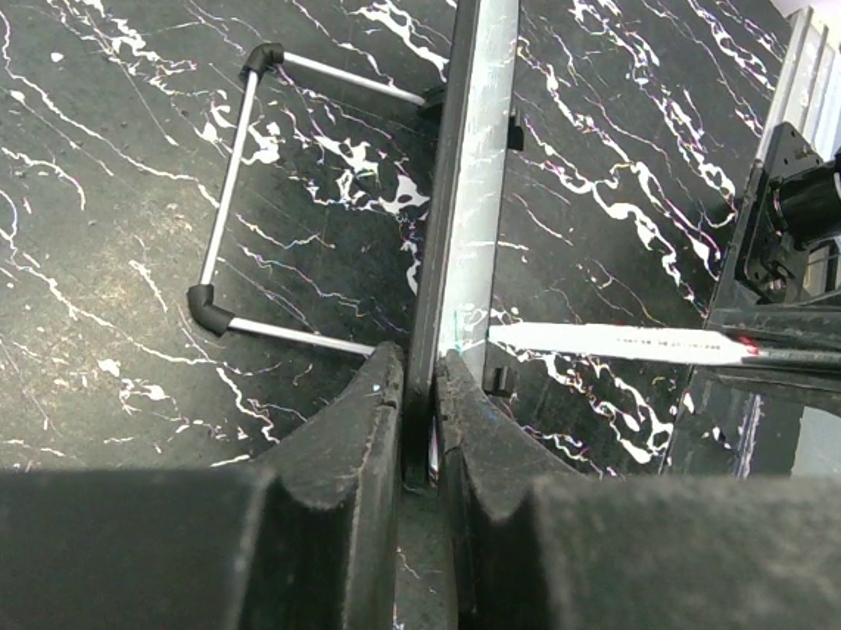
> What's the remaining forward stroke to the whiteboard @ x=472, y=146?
4.1 cm ahead.
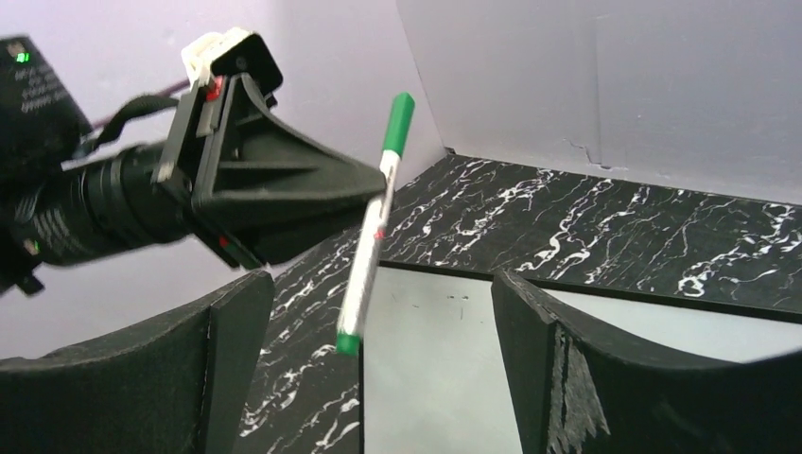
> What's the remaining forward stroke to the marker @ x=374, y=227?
3.5 cm ahead.
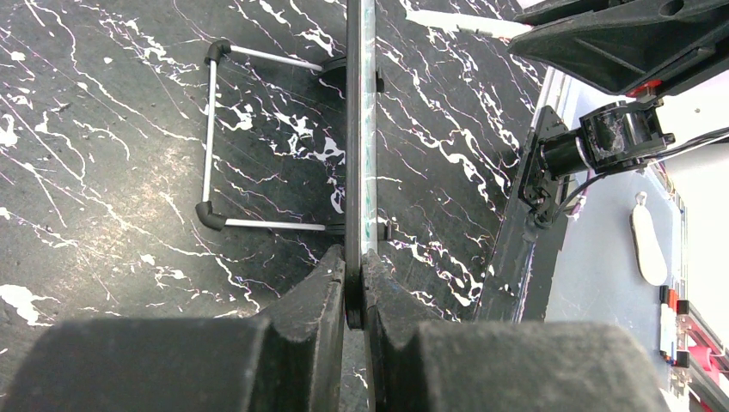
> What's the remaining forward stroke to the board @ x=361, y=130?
2.7 cm ahead.
